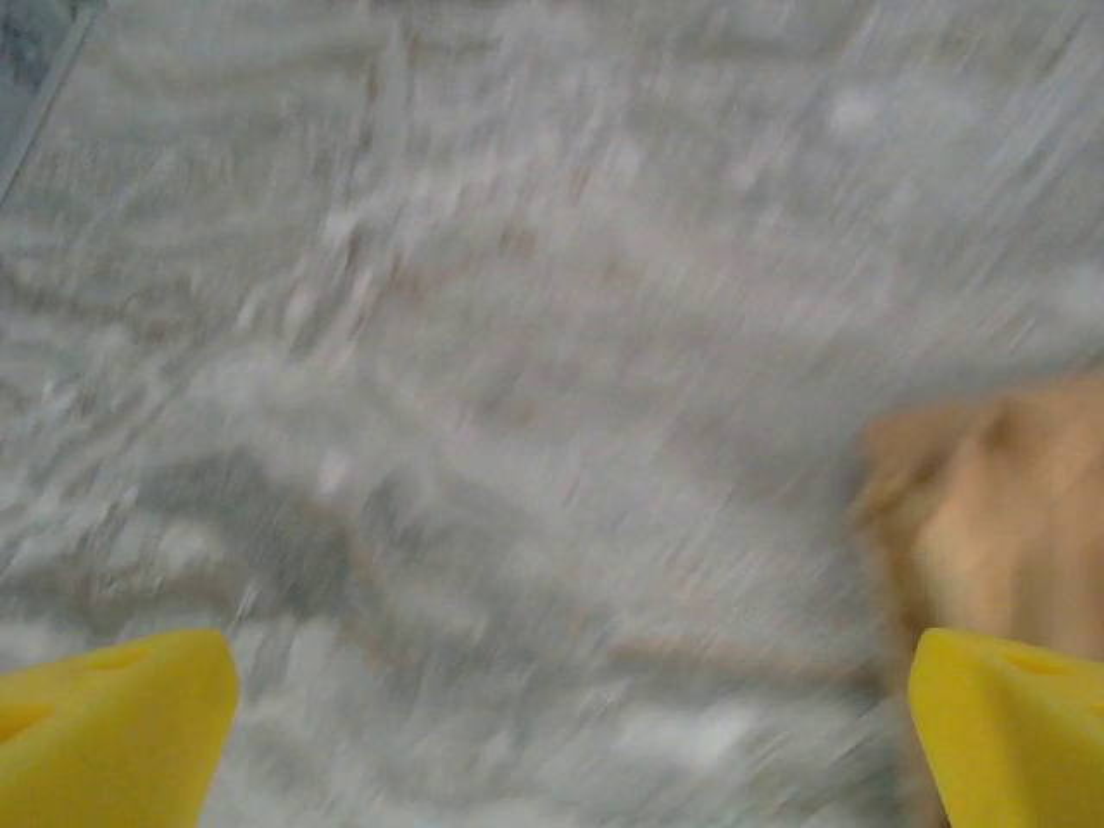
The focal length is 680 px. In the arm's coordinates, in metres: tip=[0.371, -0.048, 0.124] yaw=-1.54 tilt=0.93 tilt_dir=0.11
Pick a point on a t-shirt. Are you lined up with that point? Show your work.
T-shirt: at (1001, 520)
Where the gripper would land if lowered straight down: (608, 715)
Error right in the image ≈ 0.109 m
Error up in the image ≈ 0.048 m
Image right, in the arm's axes = (cos(yaw), sin(yaw)) = (cos(-1.54), sin(-1.54)) = (0.031, -1.000)
Image up, in the arm's axes = (-sin(yaw), cos(yaw)) = (1.000, 0.031)
Move = error right × image right + error up × image up = 0.109 × (0.031, -1.000) + 0.048 × (1.000, 0.031) = (0.051, -0.108) m
New position = tip + move = (0.371, -0.048) + (0.051, -0.108) = (0.422, -0.156) m
Length of the move = √(0.051² + (-0.108)²) = 0.119 m
Lined up (within 0.02 m)? 0.119 ≥ 0.02, so no
